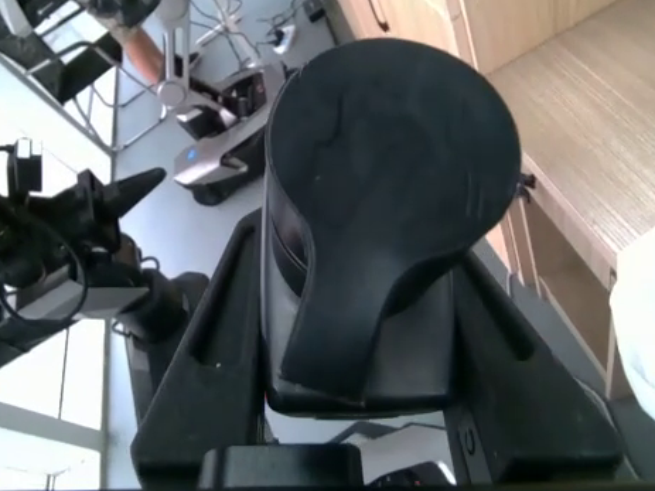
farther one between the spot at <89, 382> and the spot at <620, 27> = spot at <89, 382>
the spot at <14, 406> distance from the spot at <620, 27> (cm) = 185
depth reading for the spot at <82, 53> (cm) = 239
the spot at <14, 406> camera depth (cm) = 146
